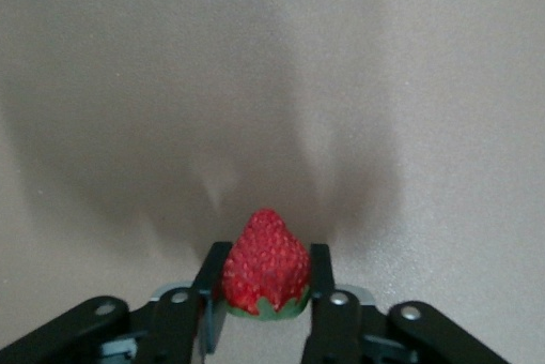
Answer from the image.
### Set the gripper width for the strawberry near <266, 270>: how wide is it?
~2.6 cm

